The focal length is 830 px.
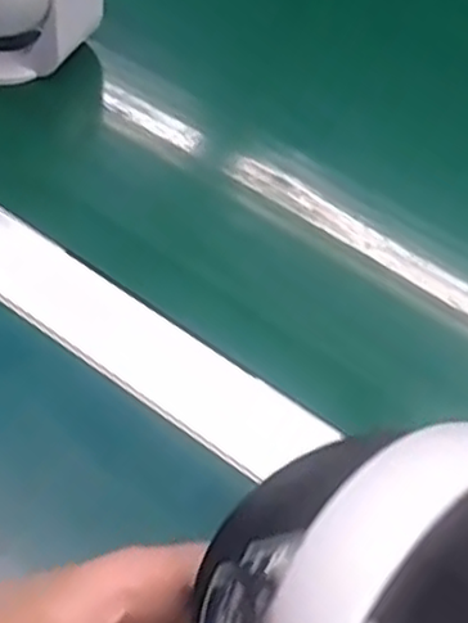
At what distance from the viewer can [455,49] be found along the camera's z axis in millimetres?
555

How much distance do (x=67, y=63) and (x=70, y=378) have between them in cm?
21.9

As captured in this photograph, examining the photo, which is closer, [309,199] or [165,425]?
[165,425]

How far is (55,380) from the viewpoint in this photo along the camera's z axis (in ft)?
1.214

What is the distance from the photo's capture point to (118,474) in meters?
0.361

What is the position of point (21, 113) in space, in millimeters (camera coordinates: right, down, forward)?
(-139, -130, 527)

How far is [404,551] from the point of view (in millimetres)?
201

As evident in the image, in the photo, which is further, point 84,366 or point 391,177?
point 391,177

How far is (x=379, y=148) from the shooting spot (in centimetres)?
58.2

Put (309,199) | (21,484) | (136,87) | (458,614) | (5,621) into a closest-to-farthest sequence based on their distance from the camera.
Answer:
(5,621)
(458,614)
(21,484)
(309,199)
(136,87)

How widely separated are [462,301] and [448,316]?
1.1 centimetres

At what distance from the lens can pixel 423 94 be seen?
569 millimetres

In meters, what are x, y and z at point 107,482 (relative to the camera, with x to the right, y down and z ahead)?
(-0.055, 0.073, 0.359)

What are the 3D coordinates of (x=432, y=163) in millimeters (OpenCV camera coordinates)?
(138, -103, 585)

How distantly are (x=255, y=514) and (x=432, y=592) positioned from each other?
70 mm

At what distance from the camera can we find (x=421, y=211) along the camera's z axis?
0.594 meters

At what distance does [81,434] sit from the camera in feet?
1.193

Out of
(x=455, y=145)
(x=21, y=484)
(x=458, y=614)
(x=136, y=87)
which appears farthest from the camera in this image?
(x=455, y=145)

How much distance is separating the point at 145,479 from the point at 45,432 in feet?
0.158

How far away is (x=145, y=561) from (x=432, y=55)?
417 mm

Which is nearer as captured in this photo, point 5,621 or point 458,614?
point 5,621

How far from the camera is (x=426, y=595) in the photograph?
0.266m

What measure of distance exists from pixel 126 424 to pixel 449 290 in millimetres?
179
